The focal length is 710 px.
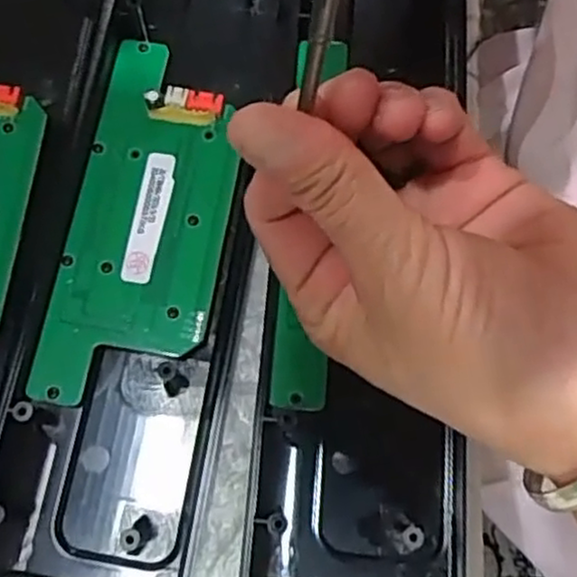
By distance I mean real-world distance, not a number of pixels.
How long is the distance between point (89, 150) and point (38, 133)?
0.066 ft

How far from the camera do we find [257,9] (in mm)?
285

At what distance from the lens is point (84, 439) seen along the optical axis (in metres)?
0.237

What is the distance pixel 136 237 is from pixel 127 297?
2.2 cm

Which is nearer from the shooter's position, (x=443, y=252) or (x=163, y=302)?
(x=443, y=252)

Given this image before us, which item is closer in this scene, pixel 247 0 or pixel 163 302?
pixel 163 302

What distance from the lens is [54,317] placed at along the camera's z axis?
23.9 cm

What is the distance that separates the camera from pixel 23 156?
0.254 metres

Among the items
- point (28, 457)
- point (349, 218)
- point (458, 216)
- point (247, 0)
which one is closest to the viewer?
point (349, 218)

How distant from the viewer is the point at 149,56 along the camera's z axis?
0.268 metres

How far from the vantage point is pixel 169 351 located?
23.9cm

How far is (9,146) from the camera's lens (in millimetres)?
254

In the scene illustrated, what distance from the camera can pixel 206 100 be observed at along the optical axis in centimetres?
25.6

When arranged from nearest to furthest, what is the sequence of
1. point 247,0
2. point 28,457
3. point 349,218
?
point 349,218
point 28,457
point 247,0

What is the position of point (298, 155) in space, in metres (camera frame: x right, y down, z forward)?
(0.002, -0.029, 0.153)

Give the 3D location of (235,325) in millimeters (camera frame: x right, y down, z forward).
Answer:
(-19, 13, 252)

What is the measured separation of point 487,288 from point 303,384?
96 millimetres

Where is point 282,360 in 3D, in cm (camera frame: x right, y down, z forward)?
(-0.2, 2.4, 24.0)

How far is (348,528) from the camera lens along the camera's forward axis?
23.4 centimetres

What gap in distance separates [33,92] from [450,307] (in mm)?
193

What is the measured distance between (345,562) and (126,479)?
75mm

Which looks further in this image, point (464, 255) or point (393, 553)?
point (393, 553)

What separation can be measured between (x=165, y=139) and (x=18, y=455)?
120 millimetres
